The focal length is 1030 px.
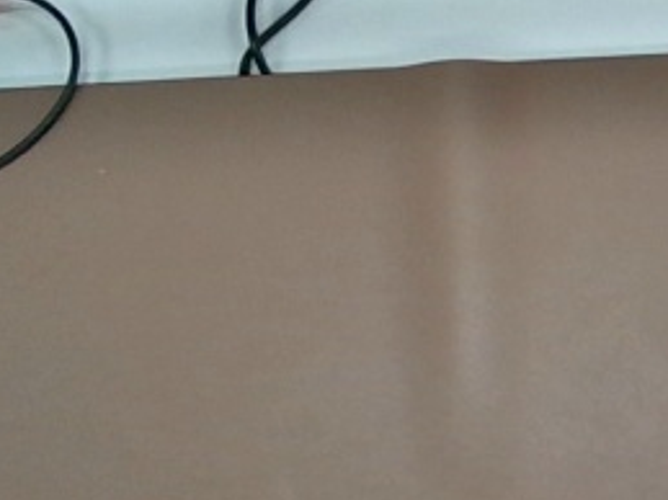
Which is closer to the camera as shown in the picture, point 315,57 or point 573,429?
point 573,429

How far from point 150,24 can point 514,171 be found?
9.84 inches

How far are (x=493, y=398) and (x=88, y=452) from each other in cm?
23.3

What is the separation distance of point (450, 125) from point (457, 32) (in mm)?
62

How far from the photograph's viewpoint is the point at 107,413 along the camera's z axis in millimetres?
630

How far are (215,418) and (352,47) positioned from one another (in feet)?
0.815

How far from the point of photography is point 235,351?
0.624m

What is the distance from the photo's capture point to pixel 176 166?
2.215ft

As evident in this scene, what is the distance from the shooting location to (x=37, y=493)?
2.057ft

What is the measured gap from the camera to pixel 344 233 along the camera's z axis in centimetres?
63.8

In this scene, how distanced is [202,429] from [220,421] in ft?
0.036

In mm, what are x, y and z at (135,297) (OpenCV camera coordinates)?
(-115, 29, 648)

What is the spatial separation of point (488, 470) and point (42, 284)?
0.291m

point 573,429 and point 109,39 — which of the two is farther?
point 109,39

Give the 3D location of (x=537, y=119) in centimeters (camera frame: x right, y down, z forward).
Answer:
(12.9, -8.4, 64.5)

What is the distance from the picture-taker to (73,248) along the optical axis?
66.9 centimetres

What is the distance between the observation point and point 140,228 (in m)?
0.664

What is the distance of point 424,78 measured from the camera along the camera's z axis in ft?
2.194

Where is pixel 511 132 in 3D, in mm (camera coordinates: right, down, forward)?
(112, -75, 644)

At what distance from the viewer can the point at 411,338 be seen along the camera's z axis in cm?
60.7
